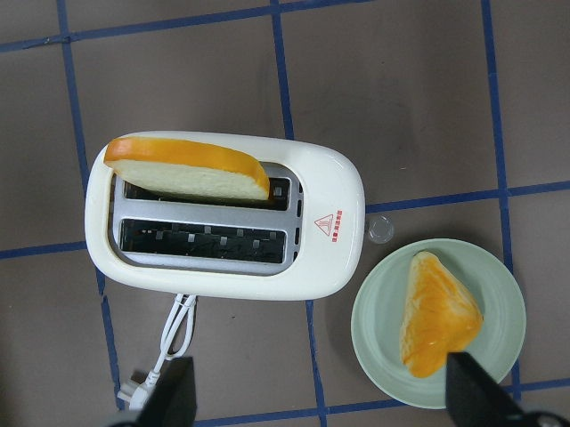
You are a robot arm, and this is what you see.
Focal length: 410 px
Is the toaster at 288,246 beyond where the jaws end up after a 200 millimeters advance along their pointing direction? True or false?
False.
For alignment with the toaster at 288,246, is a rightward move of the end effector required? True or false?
False.
